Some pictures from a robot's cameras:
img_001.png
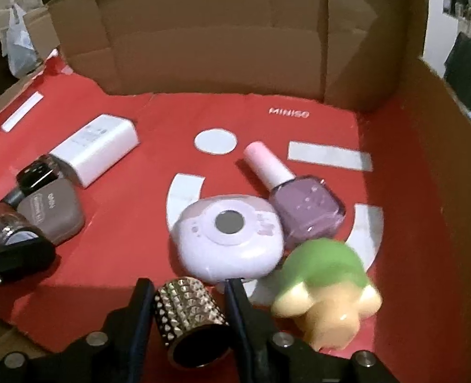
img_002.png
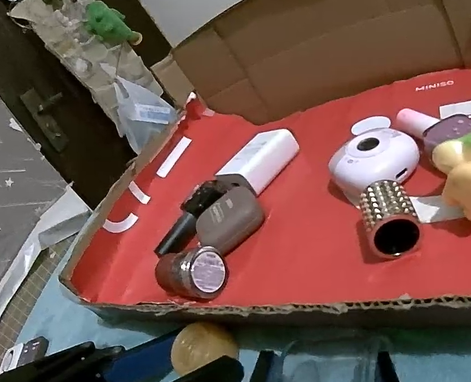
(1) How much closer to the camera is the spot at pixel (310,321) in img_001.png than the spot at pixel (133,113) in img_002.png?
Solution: 110.5 cm
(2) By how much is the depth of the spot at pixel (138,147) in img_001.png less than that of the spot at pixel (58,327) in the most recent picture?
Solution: 14.1 cm
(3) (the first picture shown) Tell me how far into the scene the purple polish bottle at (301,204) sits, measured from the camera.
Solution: Approximately 14.1 cm
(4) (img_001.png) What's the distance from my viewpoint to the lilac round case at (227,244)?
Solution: Approximately 12.1 cm
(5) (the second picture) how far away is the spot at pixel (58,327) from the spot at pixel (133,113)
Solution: Approximately 96.3 cm
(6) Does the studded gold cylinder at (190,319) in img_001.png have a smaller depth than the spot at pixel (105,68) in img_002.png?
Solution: Yes
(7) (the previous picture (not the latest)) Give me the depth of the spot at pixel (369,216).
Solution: Approximately 16.0 cm
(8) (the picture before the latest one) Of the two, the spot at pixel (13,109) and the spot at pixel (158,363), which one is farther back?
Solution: The spot at pixel (13,109)
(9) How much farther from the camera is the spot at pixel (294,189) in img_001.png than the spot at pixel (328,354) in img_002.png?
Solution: 5.2 cm
